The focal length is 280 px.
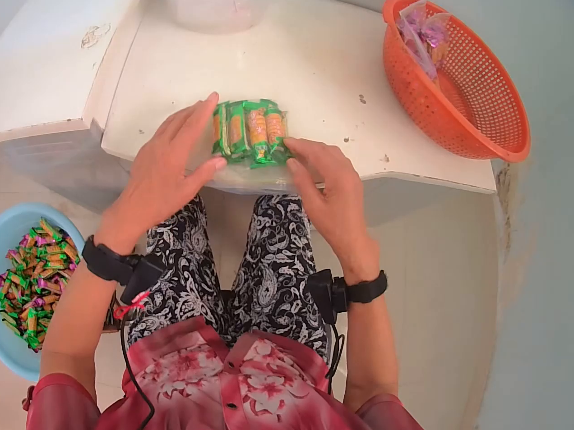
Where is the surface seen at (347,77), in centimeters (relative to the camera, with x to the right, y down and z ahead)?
(11.8, -24.7, 45.2)

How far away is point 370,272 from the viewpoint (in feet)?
1.055

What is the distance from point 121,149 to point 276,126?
21.8 centimetres

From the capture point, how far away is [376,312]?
12.75 inches

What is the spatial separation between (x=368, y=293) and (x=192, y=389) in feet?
0.809

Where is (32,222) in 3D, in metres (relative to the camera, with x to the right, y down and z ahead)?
(-0.616, 0.009, 0.468)

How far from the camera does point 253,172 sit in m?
0.332

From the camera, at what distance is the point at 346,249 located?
310 millimetres

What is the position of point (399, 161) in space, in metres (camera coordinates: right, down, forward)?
(0.189, -0.088, 0.428)

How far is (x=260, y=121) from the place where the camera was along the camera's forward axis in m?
0.333

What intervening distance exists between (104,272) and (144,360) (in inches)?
9.09

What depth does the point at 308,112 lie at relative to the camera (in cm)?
40.5

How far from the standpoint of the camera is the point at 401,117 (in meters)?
0.452

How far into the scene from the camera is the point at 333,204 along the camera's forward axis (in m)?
0.305

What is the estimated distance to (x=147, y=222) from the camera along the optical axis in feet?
0.882

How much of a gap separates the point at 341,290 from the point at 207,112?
0.836 feet

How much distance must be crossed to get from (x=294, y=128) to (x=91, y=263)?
0.322 metres

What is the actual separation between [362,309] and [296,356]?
19.0 centimetres
